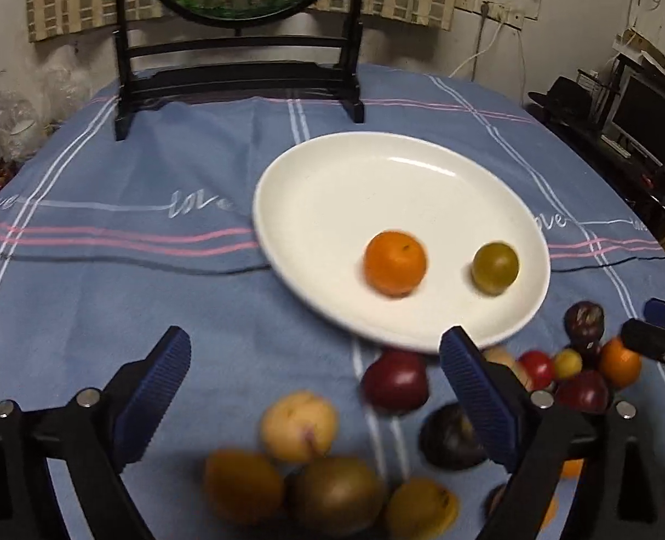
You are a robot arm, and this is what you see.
The distance from the camera to the orange tangerine located at (395, 262) comes out to 22.1 centimeters.
The distance from the camera to the greenish-yellow round fruit located at (495, 268) comes out to 22.8 centimeters.
The distance from the camera to the white plate located at (402, 195) comes out to 31.9 centimeters.
The distance from the camera to the blue striped tablecloth located at (95, 272) comes out to 21.0 centimeters.
The distance from the camera to the spot at (598, 210) comes out to 36.2 centimeters.
The distance from the camera to the spot at (342, 361) comes out to 20.7 centimeters.
